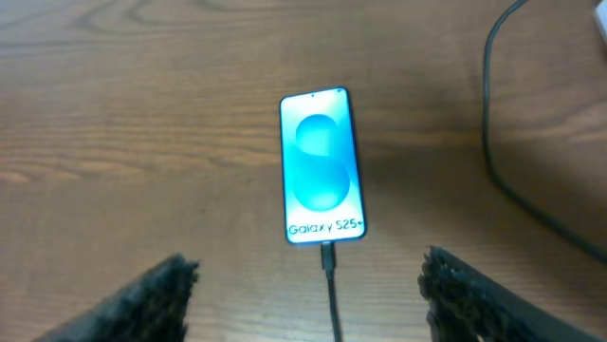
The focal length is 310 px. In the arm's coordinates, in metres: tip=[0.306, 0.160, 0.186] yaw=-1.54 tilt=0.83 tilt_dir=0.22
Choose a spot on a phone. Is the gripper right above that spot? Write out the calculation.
Phone: at (321, 180)
Going straight down, the gripper lands at: (346, 290)
Error right in the picture ≈ -0.018 m
Error up in the picture ≈ 0.100 m
Picture right, in the arm's axes = (cos(yaw), sin(yaw)) = (cos(-1.54), sin(-1.54)) = (0.031, -1.000)
Picture up, in the arm's axes = (-sin(yaw), cos(yaw)) = (1.000, 0.031)
Move = error right × picture right + error up × picture up = -0.018 × (0.031, -1.000) + 0.100 × (1.000, 0.031) = (0.099, 0.021) m
New position = tip + move = (0.306, 0.160) + (0.099, 0.021) = (0.405, 0.181) m
Length of the move = √(0.099² + 0.021²) = 0.101 m
Lined up (within 0.02 m)? 0.101 ≥ 0.02, so no
